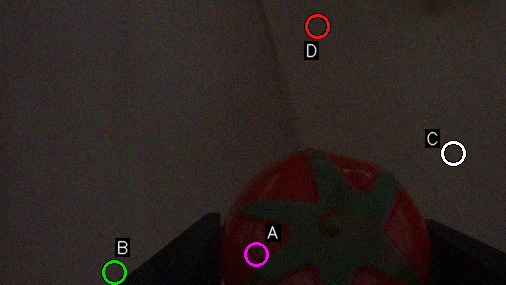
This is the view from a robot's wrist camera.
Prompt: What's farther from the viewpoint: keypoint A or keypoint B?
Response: keypoint B

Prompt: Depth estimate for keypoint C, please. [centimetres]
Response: 14.1

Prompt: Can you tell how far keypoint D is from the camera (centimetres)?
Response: 17.8

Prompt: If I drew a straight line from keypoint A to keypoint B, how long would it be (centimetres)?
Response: 8.3

